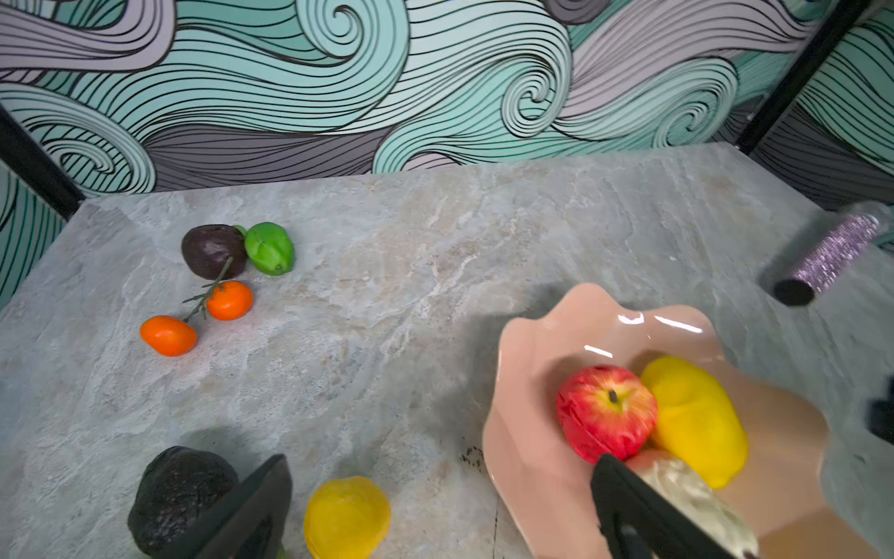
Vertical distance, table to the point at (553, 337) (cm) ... 3.9
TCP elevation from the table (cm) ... 18.9
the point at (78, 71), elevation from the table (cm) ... 13.9
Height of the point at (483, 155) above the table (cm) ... 0.0
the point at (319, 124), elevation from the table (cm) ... 6.4
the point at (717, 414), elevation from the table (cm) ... 7.4
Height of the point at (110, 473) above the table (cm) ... 0.0
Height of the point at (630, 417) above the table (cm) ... 7.2
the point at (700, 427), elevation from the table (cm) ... 6.7
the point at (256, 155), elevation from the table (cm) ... 2.5
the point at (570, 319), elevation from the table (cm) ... 4.7
